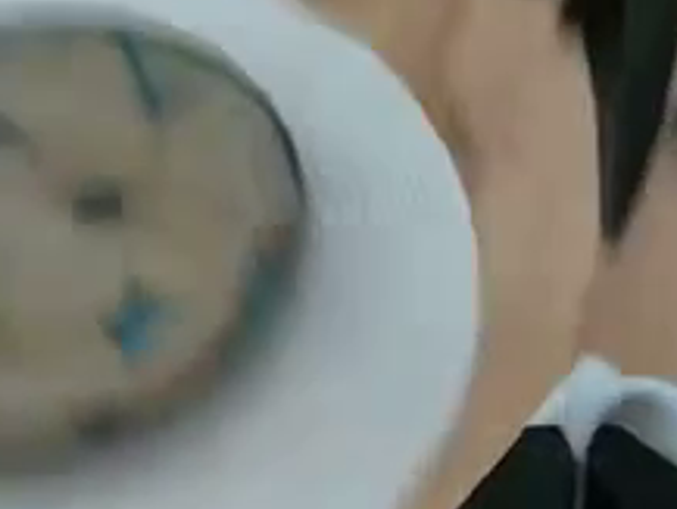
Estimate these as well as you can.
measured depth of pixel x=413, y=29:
21.0 inches.
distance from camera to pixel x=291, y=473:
15.0 inches.
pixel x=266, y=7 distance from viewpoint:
21.0 inches.
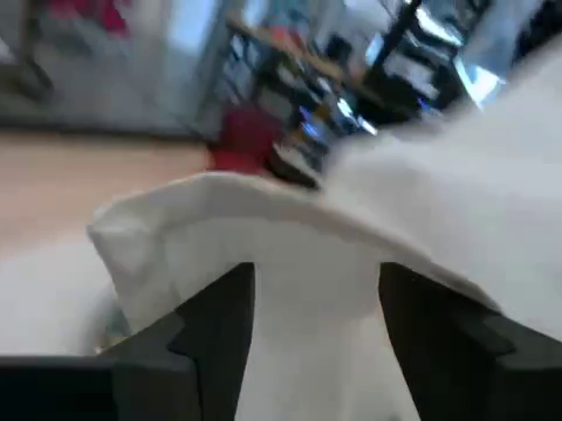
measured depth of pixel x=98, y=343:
9.7 inches.
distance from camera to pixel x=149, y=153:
22.7 inches.
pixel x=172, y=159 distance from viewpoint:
23.8 inches.
